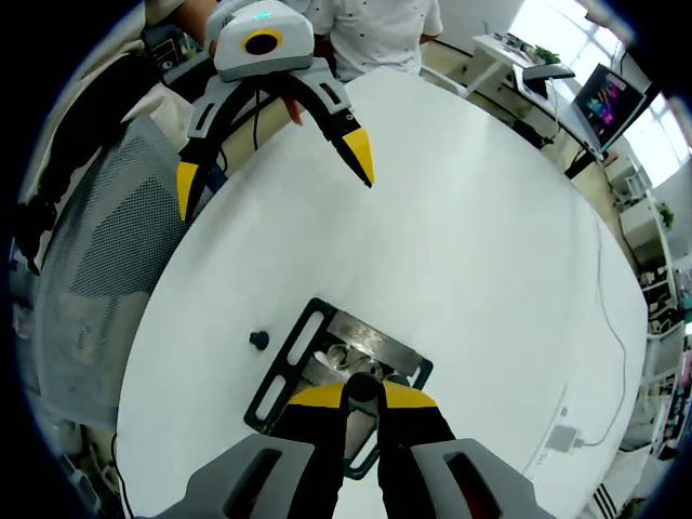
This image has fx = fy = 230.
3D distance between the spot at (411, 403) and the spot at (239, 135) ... 164.0 centimeters.
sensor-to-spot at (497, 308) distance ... 22.9 centimeters.
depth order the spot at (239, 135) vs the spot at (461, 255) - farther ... The spot at (239, 135).
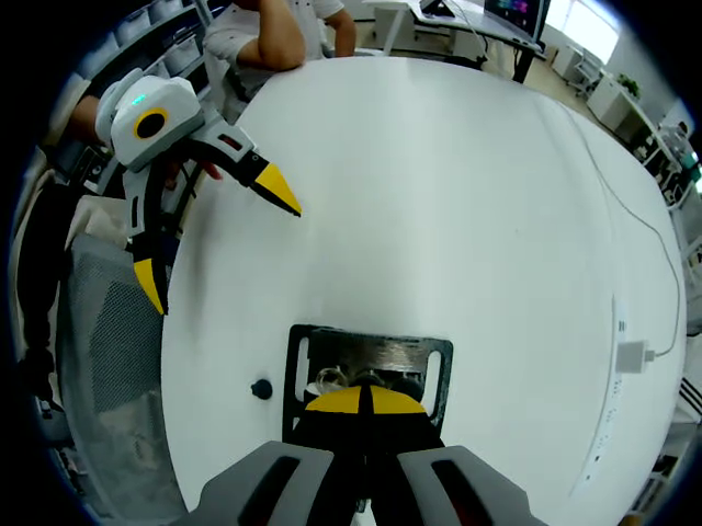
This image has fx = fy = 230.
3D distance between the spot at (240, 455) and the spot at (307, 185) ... 29.5 centimeters.
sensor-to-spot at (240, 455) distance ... 16.2 centimeters.
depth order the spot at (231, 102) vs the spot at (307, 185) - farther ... The spot at (231, 102).
